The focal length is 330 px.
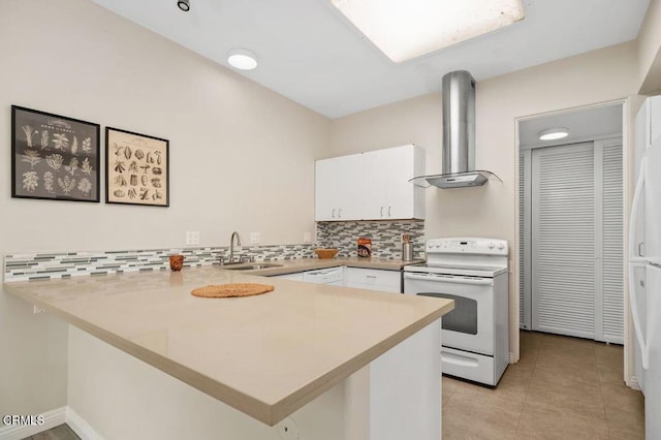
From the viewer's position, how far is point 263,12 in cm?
223

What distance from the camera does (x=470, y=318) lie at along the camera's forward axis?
2568 millimetres

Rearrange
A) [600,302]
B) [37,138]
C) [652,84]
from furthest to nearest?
[600,302], [652,84], [37,138]

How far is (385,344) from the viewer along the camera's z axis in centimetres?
82

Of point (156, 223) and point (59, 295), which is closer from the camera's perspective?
point (59, 295)

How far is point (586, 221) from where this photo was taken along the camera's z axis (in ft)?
11.7

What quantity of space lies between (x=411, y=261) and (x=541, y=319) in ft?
6.10

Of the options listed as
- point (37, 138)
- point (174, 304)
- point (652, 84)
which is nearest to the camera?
point (174, 304)

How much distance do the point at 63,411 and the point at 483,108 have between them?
396cm

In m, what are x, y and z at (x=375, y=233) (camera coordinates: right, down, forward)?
(0.52, 0.16, 3.82)

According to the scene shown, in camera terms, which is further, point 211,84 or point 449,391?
point 211,84

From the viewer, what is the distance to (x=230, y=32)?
8.03 feet

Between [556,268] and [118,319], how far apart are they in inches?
165

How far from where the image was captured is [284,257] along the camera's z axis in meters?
3.53

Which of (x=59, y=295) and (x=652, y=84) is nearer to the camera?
(x=59, y=295)

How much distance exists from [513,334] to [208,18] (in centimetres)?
353

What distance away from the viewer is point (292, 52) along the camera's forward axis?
8.93 feet

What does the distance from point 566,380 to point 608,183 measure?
212 cm

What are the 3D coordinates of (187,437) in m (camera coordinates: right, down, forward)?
(-0.54, 0.82, 1.25)

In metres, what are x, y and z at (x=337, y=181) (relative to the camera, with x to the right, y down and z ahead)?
(0.08, -0.45, 3.82)

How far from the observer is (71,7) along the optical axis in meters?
2.04

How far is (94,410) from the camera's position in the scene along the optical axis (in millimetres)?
1792

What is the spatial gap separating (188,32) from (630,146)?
11.2 feet
